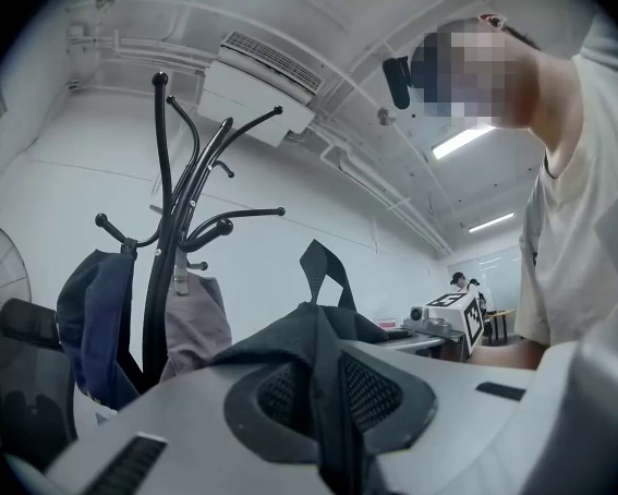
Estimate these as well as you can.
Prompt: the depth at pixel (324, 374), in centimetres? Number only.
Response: 8.3

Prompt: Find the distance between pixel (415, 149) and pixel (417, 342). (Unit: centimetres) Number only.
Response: 229.2

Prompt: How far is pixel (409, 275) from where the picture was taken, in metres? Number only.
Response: 2.899

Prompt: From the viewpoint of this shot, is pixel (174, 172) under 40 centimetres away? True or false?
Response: false

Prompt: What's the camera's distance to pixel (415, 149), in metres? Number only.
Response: 1.616

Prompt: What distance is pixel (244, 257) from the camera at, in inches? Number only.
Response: 48.7

